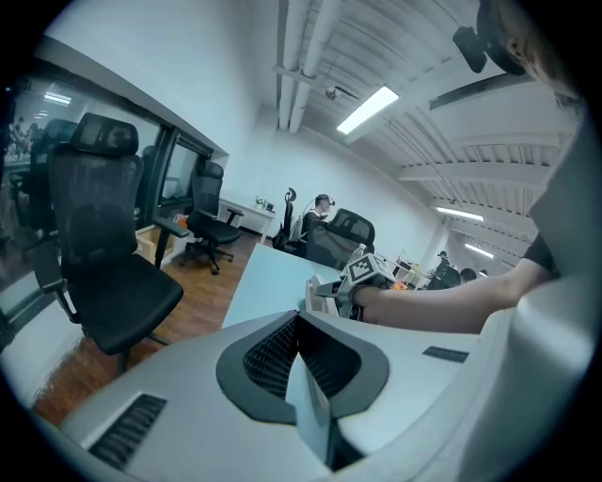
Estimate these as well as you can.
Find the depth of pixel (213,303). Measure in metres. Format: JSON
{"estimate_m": 1.04}
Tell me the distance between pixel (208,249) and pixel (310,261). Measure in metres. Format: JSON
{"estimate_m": 1.27}
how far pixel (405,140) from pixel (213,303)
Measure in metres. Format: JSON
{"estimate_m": 3.87}
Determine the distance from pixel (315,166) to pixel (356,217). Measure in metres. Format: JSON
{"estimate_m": 2.38}
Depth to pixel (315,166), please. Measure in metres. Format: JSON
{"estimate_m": 2.80}
